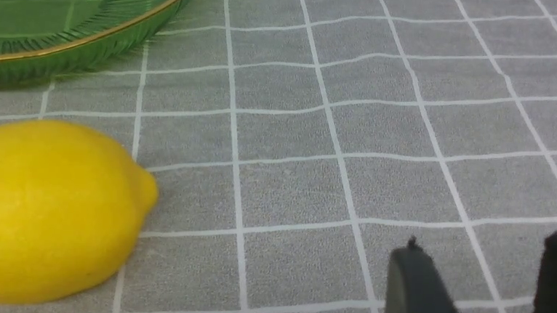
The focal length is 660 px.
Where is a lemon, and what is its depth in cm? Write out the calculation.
Pixel: (21, 210)
Edge pixels: (26, 121), (26, 303)
Size in pixels = 303 − 121 = 182 px
True size ≈ 6.4 cm
Distance from the camera = focal length × true size ÷ size in pixels = 660 × 6.4 ÷ 182 = 23.2 cm
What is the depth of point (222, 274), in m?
0.255
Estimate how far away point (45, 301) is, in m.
0.237
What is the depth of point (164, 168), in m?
0.300
